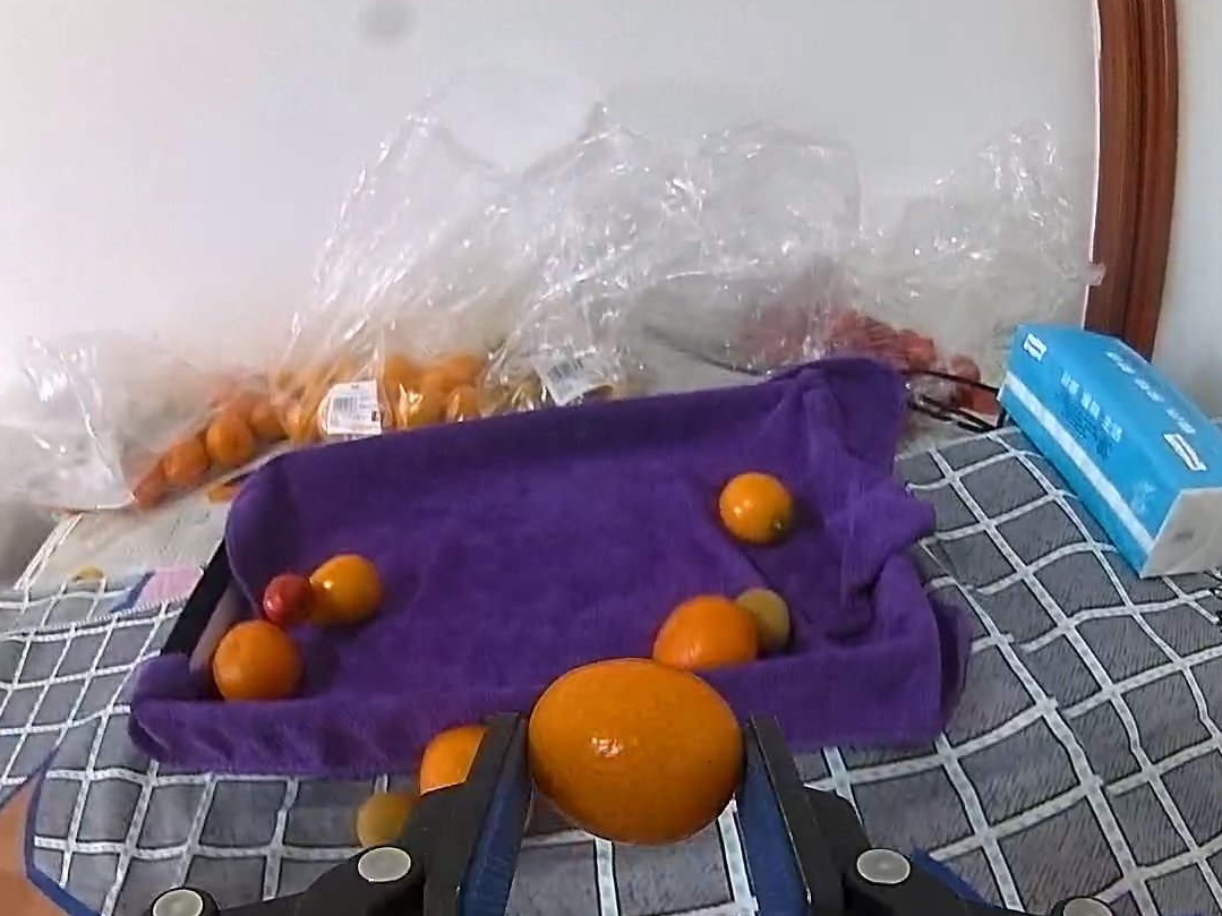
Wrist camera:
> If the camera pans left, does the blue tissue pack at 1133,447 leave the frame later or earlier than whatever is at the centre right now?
earlier
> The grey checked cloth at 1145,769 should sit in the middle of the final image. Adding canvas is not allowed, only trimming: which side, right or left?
left
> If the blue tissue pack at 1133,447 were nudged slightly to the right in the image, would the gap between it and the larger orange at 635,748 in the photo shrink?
no
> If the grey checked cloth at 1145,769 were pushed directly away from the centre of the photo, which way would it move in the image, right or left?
right
